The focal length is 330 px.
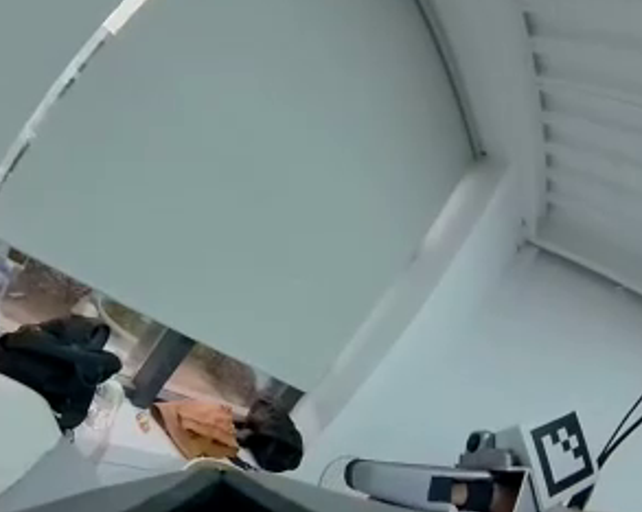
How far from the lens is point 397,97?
148.9 centimetres

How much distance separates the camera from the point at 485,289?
2437 mm

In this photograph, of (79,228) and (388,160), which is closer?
(79,228)

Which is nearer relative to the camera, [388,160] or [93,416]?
[93,416]

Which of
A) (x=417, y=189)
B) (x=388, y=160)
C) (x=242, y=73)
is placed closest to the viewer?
(x=242, y=73)

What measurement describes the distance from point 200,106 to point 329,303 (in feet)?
3.424

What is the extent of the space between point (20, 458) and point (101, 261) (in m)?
0.598

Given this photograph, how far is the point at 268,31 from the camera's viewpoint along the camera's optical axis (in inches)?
39.25

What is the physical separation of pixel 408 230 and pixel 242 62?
1.220 metres

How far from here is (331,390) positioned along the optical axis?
176.3 centimetres

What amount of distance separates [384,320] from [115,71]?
1.664 m

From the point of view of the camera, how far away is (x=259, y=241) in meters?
1.217

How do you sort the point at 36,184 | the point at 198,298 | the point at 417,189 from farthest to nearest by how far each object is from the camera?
1. the point at 417,189
2. the point at 198,298
3. the point at 36,184

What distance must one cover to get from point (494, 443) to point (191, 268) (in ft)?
3.270

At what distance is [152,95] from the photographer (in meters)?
0.816

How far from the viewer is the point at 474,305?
2.387 metres

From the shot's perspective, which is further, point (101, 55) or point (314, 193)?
point (314, 193)

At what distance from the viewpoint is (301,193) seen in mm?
1282

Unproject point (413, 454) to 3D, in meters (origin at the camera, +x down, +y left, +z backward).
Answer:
(1.409, -0.749, -2.233)

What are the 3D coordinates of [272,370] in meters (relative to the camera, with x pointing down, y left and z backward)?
(0.546, 0.214, -1.507)

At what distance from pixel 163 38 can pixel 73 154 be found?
16.11 inches

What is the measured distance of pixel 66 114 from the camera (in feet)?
2.203

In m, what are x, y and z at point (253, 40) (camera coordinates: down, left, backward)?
(-0.686, 0.174, -0.972)
